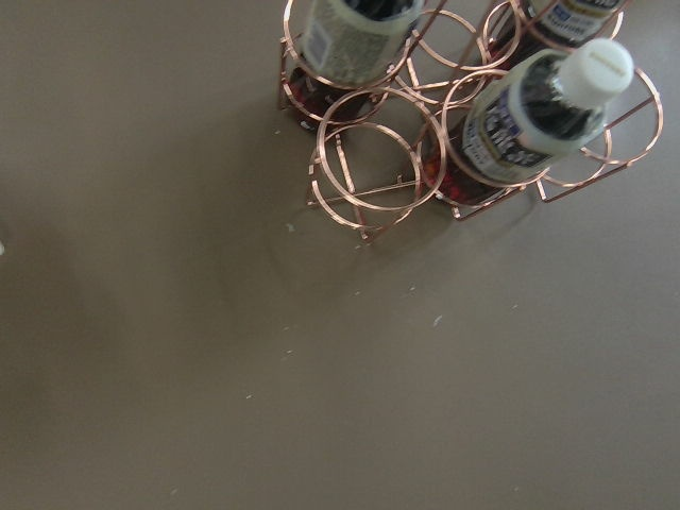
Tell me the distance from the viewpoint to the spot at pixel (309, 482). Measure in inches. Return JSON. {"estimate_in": 15.3}
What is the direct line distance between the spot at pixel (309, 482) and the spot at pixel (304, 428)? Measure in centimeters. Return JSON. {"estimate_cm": 4.1}
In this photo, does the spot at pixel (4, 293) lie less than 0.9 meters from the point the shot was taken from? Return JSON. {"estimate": true}
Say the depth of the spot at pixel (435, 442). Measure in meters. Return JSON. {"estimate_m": 0.408}
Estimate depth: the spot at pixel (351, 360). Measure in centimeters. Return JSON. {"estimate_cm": 40.6}
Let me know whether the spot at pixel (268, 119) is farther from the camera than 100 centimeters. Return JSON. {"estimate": false}
